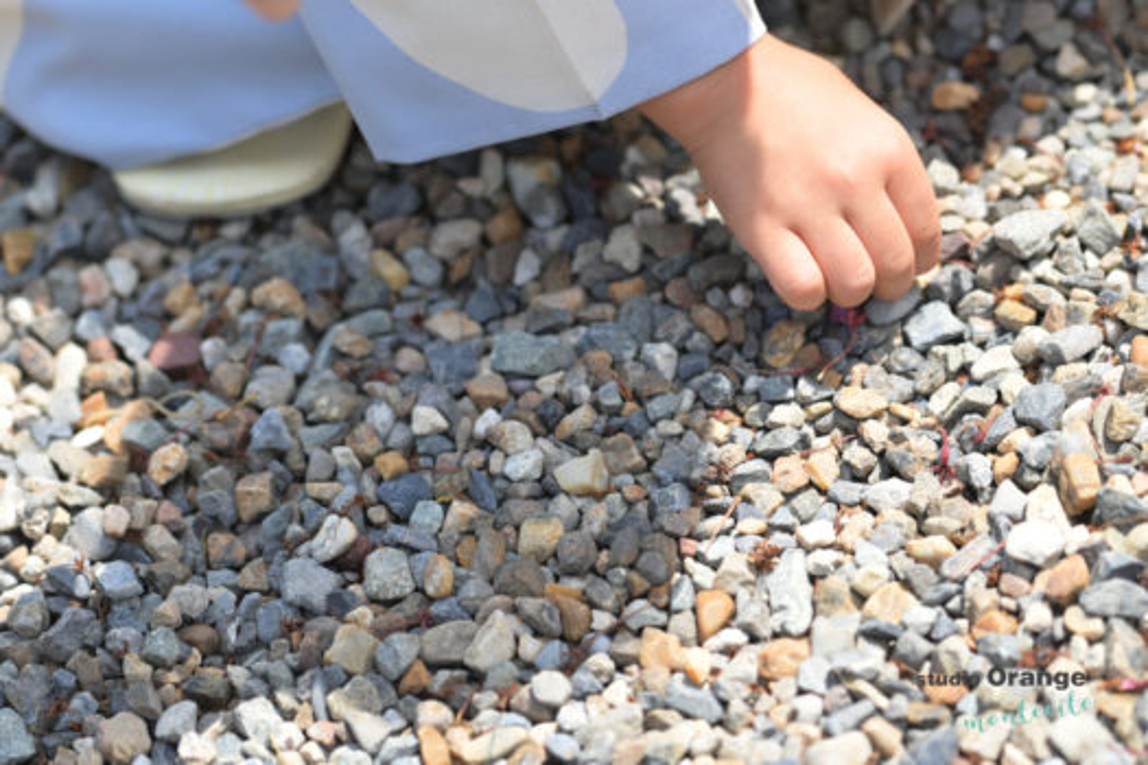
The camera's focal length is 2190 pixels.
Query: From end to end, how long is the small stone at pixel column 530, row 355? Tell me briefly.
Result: That's around 2.3cm.
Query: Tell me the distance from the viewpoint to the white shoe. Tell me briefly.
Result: I'd estimate 70.0cm.
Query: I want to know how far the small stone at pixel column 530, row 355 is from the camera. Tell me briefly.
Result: Depth: 63.2cm.
